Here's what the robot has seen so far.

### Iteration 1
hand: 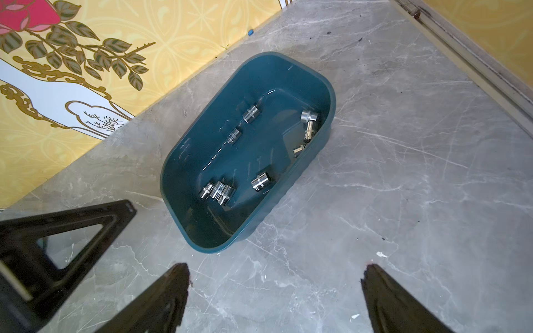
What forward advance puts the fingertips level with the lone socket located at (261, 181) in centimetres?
Approximately 17.8 cm.

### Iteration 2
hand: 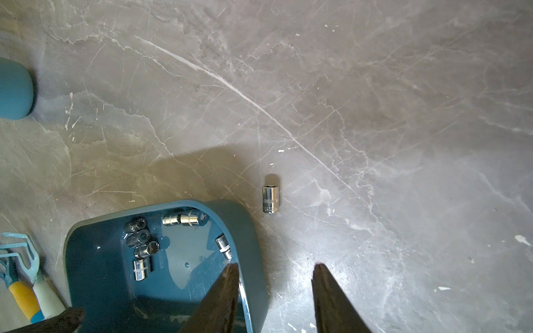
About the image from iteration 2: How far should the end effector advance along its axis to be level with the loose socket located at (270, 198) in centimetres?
About 11.1 cm, forward only.

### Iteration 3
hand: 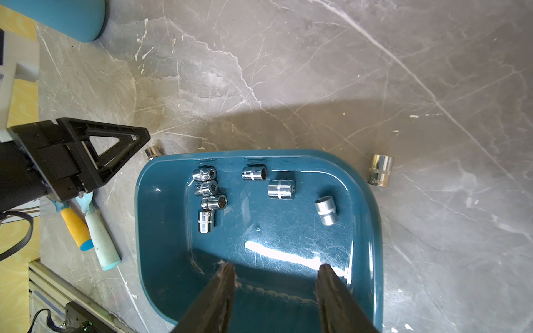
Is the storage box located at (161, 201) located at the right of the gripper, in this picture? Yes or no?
No.

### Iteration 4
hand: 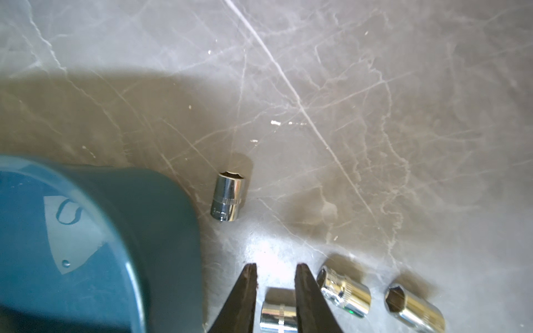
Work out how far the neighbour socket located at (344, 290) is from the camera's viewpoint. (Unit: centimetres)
I'd estimate 11.1 cm.
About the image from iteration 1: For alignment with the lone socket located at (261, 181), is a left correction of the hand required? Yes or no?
Yes.
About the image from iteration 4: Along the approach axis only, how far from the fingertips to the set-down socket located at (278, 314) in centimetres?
Roughly 0.8 cm ahead of the tips.
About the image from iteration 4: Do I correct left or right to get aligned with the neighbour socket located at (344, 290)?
I'd say right.
